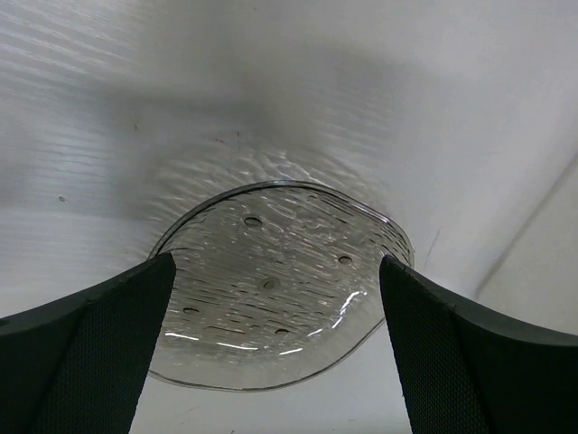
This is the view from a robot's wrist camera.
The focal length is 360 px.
How much farther off is point <123, 21> than point <452, 306>? [millimeters] Just the number.

21

Does the spot @ <271, 289> or the worktop @ <299, 82> sit farther from the camera?

spot @ <271, 289>

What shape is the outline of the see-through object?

Its outline is a rounded oval.

Are the camera and point <322, 404> less than 200 mm apart?

no

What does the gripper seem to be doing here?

It seems to be reaching for or holding a clear item with its two dark fingers.

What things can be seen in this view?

Two dark gripper fingers, a clear rounded object, a pale surface

Please report the distance between the lens and point <189, 66>. [millimeters] Just the number.

124

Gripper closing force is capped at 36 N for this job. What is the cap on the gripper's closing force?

36 N

